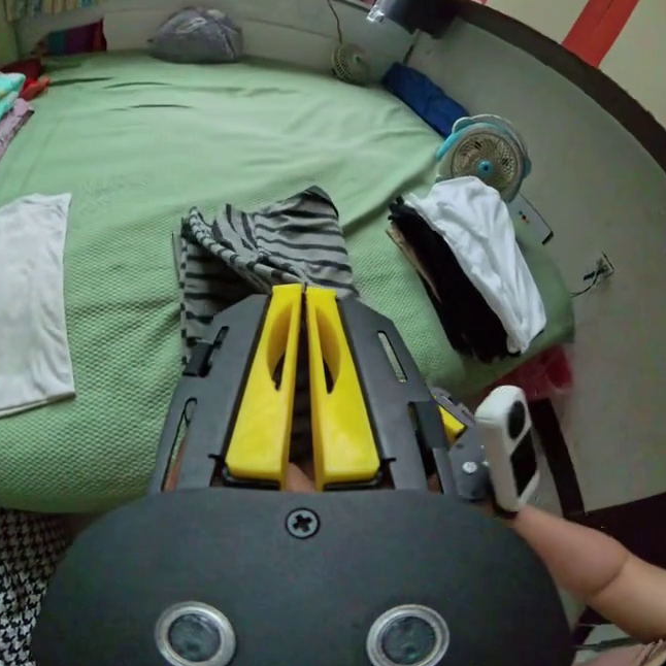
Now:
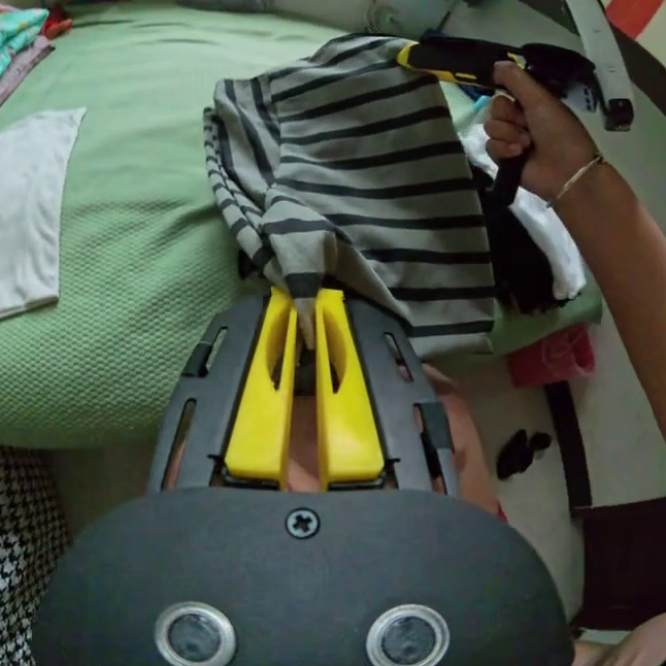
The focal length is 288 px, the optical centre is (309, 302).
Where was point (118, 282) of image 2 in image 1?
[125, 378]
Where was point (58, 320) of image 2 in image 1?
[77, 412]
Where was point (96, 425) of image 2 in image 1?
[120, 494]
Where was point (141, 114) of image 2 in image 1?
[125, 204]
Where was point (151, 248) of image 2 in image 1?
[149, 345]
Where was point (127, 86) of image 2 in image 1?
[108, 166]
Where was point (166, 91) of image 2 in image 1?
[145, 173]
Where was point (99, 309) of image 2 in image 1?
[112, 402]
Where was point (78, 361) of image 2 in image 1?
[100, 445]
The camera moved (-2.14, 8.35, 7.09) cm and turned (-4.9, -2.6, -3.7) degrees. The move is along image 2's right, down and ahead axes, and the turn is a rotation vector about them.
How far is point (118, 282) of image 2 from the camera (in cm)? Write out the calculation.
In image 1: (125, 378)
Lens distortion: too large to triangulate
Depth ≈ 30.1 cm
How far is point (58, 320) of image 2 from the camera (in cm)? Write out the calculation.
In image 1: (77, 412)
Lens distortion: too large to triangulate
Depth ≈ 26.0 cm
